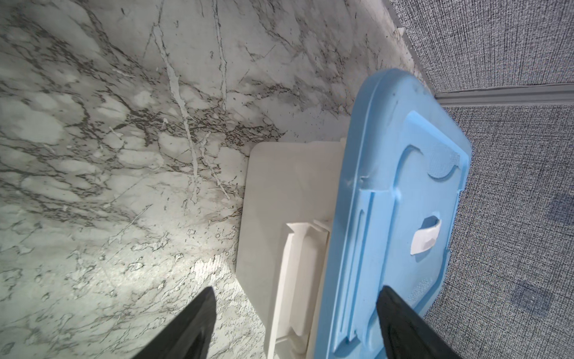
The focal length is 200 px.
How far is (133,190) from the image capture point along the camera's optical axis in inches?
7.36

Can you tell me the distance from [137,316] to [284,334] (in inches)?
6.69

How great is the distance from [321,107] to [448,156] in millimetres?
183

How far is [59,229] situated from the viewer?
6.33 inches

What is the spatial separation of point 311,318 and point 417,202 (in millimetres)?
124

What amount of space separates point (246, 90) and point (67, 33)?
0.459 feet

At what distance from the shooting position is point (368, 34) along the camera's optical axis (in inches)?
14.11

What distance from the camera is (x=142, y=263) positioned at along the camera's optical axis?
0.20 metres

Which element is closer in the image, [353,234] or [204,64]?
[353,234]

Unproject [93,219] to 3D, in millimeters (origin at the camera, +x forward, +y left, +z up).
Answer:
(173, 175, -28)

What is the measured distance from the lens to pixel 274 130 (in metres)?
0.27

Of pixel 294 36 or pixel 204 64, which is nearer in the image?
pixel 204 64

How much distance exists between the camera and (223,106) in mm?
222

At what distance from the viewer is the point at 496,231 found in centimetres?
59.4

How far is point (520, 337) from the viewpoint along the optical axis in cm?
53.8

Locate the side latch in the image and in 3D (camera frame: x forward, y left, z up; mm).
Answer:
(298, 264), at (153, -2, -57)

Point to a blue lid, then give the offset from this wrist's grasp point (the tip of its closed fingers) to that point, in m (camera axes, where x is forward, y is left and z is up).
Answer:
(404,186), offset (0.052, -0.080, 0.050)

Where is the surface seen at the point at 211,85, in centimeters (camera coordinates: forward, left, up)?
(20.9, 8.8, 9.7)

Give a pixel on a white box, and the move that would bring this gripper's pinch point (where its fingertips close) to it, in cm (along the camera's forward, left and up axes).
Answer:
(279, 186), offset (10.6, 1.4, 4.9)
